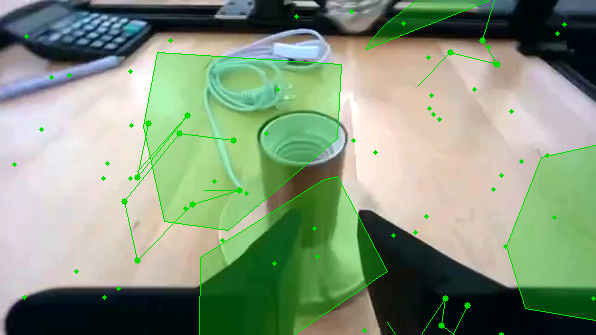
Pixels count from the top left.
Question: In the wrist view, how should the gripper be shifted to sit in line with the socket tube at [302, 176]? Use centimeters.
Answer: 0.9 cm left / 1.4 cm up.

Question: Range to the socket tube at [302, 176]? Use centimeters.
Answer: Approx. 11.4 cm.

